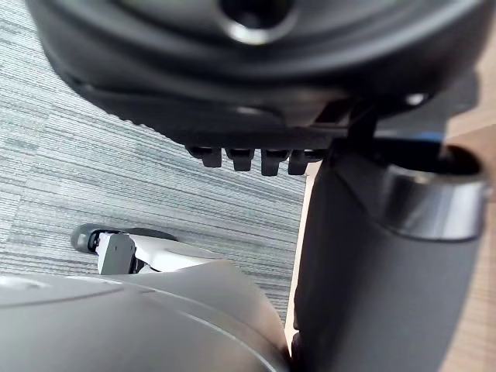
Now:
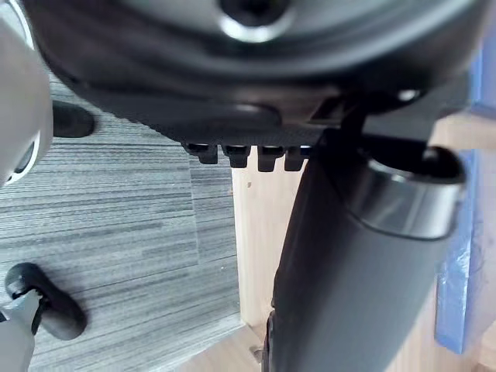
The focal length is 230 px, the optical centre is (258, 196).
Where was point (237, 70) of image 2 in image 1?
moved
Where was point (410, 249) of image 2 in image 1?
moved
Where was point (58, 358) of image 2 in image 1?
out of view
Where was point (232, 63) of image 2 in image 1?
moved
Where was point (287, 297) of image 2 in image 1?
on the gripper
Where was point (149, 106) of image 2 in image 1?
on the gripper
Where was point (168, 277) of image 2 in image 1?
out of view
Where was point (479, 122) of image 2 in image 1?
out of view
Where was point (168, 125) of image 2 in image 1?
on the gripper
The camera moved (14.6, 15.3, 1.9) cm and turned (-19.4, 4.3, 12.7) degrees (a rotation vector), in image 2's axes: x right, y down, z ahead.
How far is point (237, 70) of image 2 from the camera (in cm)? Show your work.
In image 1: it moved, so can't triangulate
Depth by eye ≈ 4.4 cm
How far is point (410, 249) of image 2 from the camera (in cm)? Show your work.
In image 1: it moved, so can't triangulate
Depth by eye ≈ 4.5 cm
